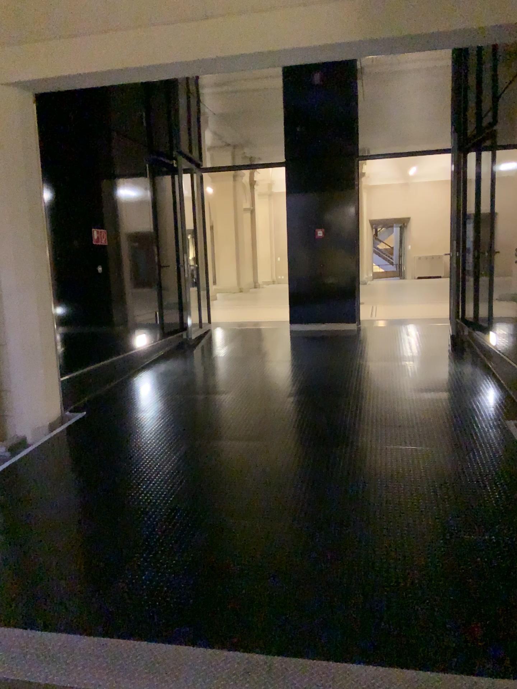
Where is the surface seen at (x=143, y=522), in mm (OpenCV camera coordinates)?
(-632, 1021, 3158)

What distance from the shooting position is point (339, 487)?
11.4ft

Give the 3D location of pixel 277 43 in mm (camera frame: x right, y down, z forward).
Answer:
(144, -2116, 4125)

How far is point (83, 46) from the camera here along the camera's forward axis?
169 inches

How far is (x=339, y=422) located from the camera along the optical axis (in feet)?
14.8

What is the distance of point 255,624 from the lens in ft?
7.53

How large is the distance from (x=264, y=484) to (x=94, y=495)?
1.05m

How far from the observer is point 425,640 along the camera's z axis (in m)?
2.16

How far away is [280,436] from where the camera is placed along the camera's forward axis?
432 centimetres

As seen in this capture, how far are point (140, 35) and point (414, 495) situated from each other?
378cm

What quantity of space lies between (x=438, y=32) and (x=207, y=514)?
3488mm

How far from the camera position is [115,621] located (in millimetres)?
2369

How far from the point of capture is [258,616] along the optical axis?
7.69ft

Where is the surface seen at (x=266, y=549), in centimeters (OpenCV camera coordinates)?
(5, 106, 285)

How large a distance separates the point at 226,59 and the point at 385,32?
1148 mm

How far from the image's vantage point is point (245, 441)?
4.24 meters

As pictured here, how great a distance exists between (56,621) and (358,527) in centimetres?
150
